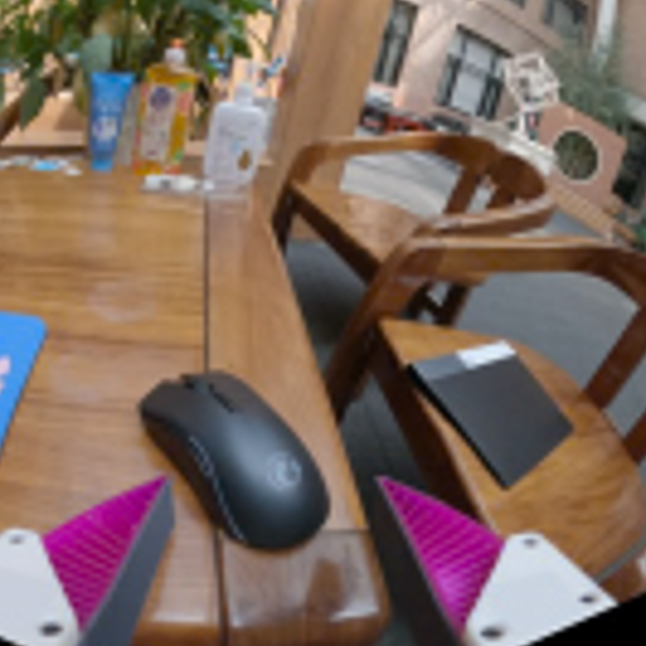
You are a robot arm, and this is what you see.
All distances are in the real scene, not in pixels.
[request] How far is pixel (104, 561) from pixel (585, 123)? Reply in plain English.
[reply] Around 322.2 in.
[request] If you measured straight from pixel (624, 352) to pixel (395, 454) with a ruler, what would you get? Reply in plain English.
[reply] It's about 25.1 in.
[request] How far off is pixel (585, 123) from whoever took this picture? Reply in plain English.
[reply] Maybe 225.4 in.
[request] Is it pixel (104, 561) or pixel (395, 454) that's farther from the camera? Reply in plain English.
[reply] The more distant is pixel (395, 454).
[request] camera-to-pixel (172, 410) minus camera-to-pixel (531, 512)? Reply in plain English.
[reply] Just about -10.2 in.
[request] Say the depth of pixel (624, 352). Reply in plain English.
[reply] Maybe 29.9 in.
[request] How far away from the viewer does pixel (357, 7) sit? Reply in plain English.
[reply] 53.5 in from the camera.
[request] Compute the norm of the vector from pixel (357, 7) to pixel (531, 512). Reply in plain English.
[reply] Estimated: 69.2 in.
